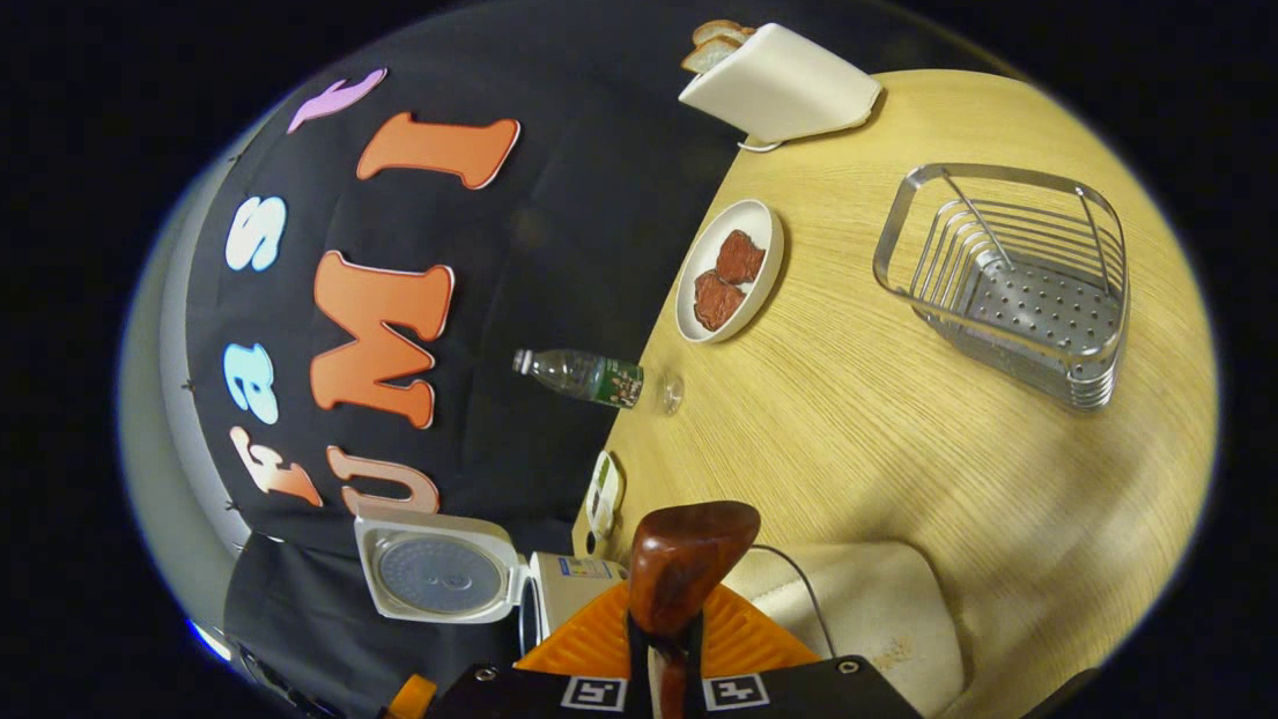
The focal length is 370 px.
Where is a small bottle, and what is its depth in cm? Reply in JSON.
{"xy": [578, 373], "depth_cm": 42.3}
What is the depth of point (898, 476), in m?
0.188
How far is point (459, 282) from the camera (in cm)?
52.7
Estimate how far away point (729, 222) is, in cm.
40.1
